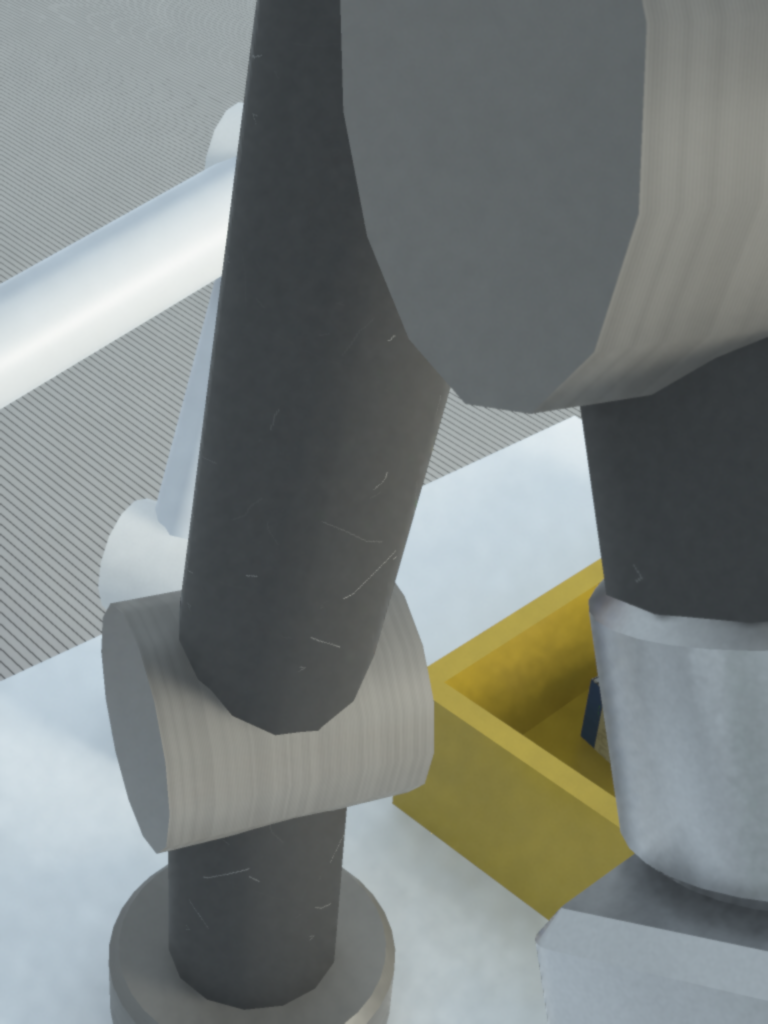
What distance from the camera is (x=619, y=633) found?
0.721 feet

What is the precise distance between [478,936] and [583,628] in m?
0.169

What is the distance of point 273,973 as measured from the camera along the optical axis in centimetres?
59.8

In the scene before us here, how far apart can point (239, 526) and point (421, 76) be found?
0.252 metres

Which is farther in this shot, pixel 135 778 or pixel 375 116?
pixel 135 778

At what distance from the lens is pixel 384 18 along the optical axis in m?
0.221

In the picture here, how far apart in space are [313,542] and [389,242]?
22.1 cm

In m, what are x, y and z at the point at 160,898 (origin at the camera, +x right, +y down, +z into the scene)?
(-0.090, 0.155, 0.648)

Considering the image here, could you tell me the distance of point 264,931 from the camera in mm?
583

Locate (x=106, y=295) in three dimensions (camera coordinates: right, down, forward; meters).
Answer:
(-0.111, -0.086, 0.644)

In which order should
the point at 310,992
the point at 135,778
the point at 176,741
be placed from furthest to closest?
the point at 310,992 → the point at 135,778 → the point at 176,741

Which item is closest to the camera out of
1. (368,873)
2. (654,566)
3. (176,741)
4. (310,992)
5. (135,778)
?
(654,566)

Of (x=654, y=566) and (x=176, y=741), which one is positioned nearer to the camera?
(x=654, y=566)

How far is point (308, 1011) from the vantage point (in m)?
0.608

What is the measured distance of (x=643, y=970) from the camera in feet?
0.695

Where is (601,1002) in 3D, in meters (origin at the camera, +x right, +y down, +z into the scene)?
(0.029, 0.066, 0.218)

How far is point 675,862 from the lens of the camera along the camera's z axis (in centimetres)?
22.0

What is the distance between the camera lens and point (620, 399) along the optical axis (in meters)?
0.204

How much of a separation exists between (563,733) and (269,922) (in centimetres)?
25.2

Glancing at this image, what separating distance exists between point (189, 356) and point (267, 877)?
1.982m

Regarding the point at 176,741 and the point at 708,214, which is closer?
the point at 708,214

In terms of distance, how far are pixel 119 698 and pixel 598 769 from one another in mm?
295

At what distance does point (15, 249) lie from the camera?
9.043ft
